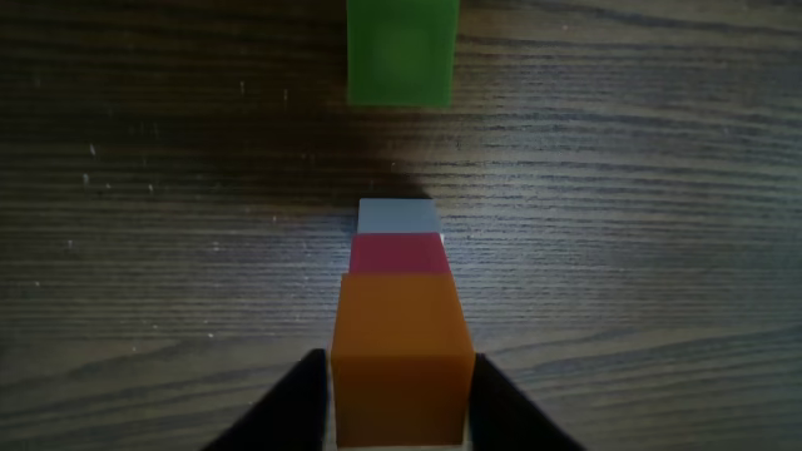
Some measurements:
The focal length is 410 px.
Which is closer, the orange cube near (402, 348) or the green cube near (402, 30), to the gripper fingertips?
The orange cube.
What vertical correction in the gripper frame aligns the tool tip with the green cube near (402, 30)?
Up: 0.074 m.
